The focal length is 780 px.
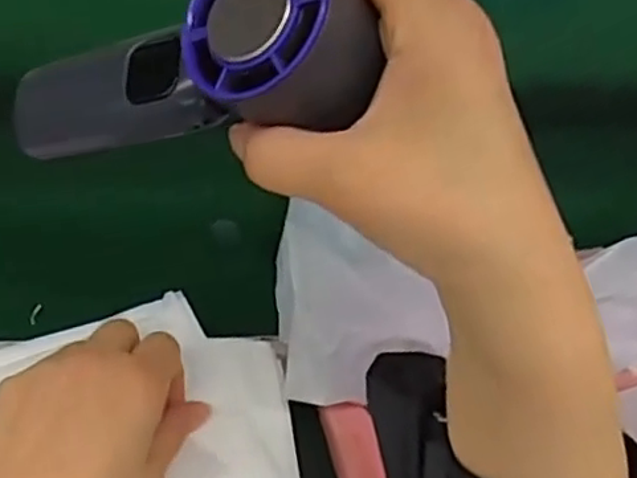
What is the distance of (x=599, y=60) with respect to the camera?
1343mm

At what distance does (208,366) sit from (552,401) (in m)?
0.20

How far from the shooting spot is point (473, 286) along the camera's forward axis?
0.25 m

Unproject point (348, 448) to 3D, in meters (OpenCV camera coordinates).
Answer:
(0.015, 0.109, 0.411)

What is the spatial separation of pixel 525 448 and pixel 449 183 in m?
0.09

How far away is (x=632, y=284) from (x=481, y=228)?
0.906ft

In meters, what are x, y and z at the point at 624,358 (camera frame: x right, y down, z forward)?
(0.168, 0.067, 0.469)

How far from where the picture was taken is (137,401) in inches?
12.85

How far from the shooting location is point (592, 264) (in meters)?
0.48

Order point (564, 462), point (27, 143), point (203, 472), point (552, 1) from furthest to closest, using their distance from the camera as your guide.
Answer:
point (552, 1)
point (203, 472)
point (27, 143)
point (564, 462)

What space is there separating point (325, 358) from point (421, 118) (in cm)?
18.9

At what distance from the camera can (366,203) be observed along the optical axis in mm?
237

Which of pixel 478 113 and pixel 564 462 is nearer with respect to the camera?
pixel 478 113

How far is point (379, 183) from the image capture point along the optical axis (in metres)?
0.23

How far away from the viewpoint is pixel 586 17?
4.398 ft

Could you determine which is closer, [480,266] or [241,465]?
[480,266]

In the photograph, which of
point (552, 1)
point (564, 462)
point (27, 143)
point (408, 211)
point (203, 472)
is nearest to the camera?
point (408, 211)

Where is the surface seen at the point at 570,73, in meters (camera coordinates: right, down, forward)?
(0.412, -0.276, 1.392)

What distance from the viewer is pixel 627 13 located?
49.81 inches

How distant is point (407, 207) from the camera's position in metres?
0.23

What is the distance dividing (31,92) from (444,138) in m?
0.17

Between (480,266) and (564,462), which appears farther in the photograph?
(564,462)

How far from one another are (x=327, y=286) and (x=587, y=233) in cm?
51.4
